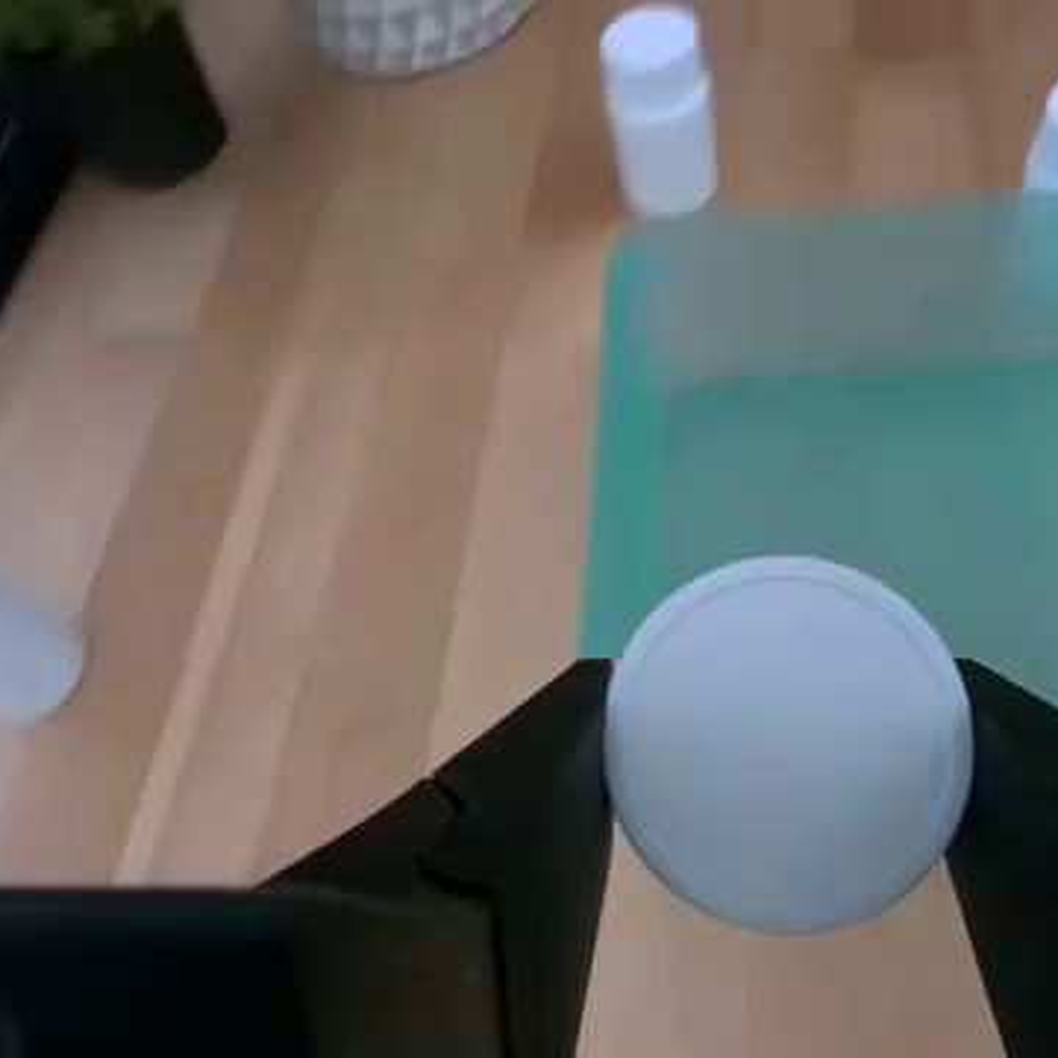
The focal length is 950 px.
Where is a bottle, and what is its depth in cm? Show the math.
Location: (656, 72)
Edge pixels: (608, 118), (713, 103)
Size in pixels = √((713 − 608)² + (118 − 103)²) = 106 px
Actual size ≈ 4.0 cm
Distance from the camera = focal length × actual size / size in pixels = 950 × 4.0 / 106 = 35.8 cm
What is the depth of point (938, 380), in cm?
34.1
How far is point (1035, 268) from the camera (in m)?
0.310
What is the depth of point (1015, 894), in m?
0.079
